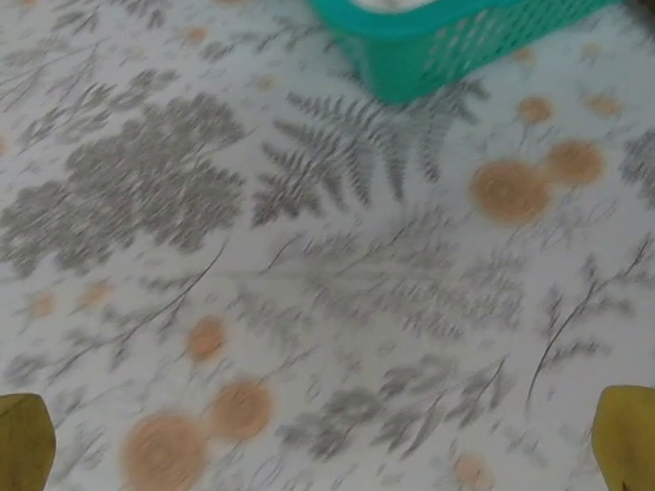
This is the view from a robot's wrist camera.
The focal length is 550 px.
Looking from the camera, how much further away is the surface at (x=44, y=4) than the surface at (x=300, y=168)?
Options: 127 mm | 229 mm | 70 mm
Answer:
70 mm
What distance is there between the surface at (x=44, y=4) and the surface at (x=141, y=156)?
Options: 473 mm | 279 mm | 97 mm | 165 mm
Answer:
165 mm
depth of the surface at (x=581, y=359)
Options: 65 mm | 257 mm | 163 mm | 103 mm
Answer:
257 mm
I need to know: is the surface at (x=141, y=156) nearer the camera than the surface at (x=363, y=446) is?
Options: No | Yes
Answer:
No
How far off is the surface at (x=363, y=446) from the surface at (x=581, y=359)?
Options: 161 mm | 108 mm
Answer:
108 mm
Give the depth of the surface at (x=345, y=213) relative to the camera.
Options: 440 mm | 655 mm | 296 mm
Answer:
296 mm
